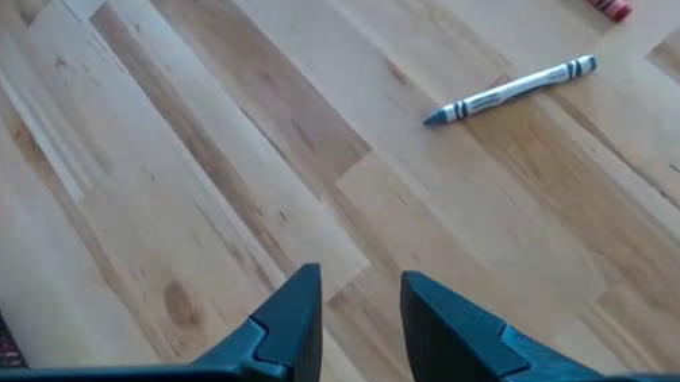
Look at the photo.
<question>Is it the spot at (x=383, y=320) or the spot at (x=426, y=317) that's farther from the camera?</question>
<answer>the spot at (x=383, y=320)</answer>
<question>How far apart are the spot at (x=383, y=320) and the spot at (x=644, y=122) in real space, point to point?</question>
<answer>approx. 16.9 cm</answer>
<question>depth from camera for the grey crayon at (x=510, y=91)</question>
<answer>approx. 24.0 cm</answer>
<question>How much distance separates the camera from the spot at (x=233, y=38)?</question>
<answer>approx. 29.6 cm</answer>
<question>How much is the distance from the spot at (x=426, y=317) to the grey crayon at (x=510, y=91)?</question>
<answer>approx. 18.9 cm</answer>
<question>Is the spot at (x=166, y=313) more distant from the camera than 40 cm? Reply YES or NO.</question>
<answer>NO</answer>
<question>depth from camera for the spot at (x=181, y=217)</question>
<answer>approx. 27.9 cm</answer>
